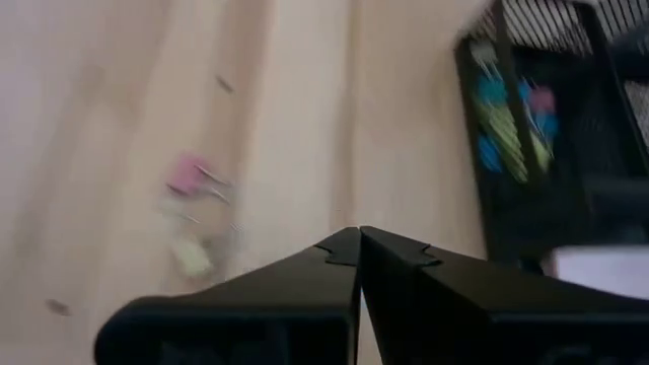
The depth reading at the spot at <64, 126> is 13.2 cm.
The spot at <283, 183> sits 14.2 cm from the camera.
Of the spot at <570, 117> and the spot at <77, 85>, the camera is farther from the spot at <570, 117>.
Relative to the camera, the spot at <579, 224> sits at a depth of 12.0 cm.
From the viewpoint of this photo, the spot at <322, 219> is 14.0 cm away.
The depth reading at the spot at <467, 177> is 16.1 cm.
